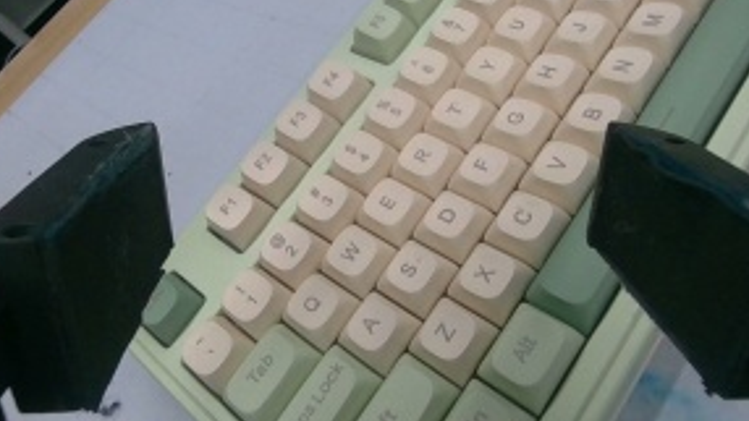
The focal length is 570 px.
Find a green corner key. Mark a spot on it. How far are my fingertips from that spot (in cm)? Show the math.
Where the fingertips would meet: at (376, 169), depth ~ 10.8 cm
Green corner key: at (174, 307), depth ~ 17.8 cm
Forward = object depth - fingertip depth = 17.8 - 10.8 = 7.0 cm
Right of the fingertips ~ -6.0 cm
Down from the fingertips ~ 4.0 cm
Distance = sqrt(forward**2 + right**2 + down**2) = sqrt(7.0**2 + (-6.0)**2 + 4.0**2) = 10.0 cm
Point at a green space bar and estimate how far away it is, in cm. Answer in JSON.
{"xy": [713, 43], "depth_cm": 16.1}
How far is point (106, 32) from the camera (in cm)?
36.3
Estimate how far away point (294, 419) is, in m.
0.150
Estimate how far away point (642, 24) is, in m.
0.171
